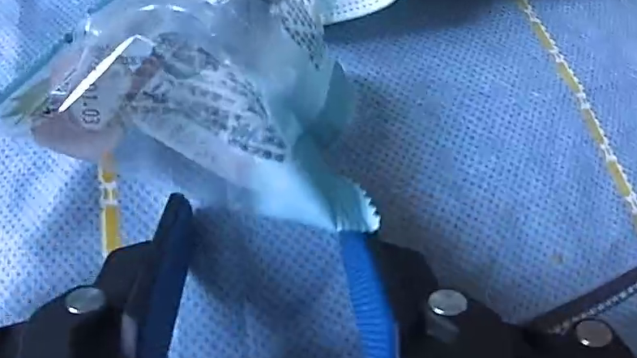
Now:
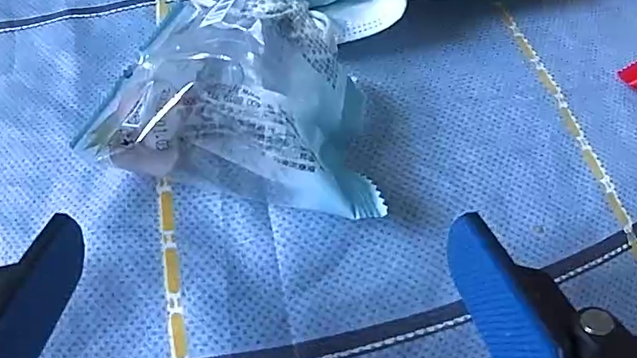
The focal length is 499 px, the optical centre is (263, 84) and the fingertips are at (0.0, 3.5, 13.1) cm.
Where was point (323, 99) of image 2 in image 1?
[302, 79]
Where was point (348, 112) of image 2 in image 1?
[334, 103]
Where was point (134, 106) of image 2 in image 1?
[67, 74]
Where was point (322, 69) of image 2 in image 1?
[304, 43]
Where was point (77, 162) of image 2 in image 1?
[11, 161]
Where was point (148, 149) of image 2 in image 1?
[76, 124]
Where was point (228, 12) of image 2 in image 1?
out of view
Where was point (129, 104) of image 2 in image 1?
[63, 72]
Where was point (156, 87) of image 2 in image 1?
[95, 52]
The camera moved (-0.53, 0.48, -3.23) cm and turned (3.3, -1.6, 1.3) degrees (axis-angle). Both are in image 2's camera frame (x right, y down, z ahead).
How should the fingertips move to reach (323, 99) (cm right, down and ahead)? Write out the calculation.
In image 1: (302, 79)
Lens distortion: small
With the camera's turn undone = (302, 79) rotated by (-3.3, 1.6, -1.3) degrees = (316, 107)
Disparity in y = 107 - 99 = 8 px, too small to triangulate
Estimated depth ≈ 15.2 cm
Right of the camera = (x - centre x) · depth / focal length = (323 - 263) · 15.2 / 499 = 1.8 cm
Down from the camera = (y - centre y) · depth / focal length = (99 - 84) · 15.2 / 499 = 0.5 cm
Offset = (right, down, depth) - fingertips = (1.8, 0.5, 15.2) - (0.0, 3.5, 13.1) = (1.8, -3.0, 2.1) cm
Between the fingers? no
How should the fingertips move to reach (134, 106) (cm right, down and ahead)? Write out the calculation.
In image 1: (67, 74)
Lens distortion: too large to triangulate
Estimated depth ≈ 14.9 cm
Right of the camera ≈ -4.0 cm
Down from the camera ≈ 0.7 cm
Offset = (right, down, depth) - fingertips = (-4.0, 0.7, 14.9) - (0.0, 3.5, 13.1) = (-4.0, -2.8, 1.8) cm
Between the fingers? no
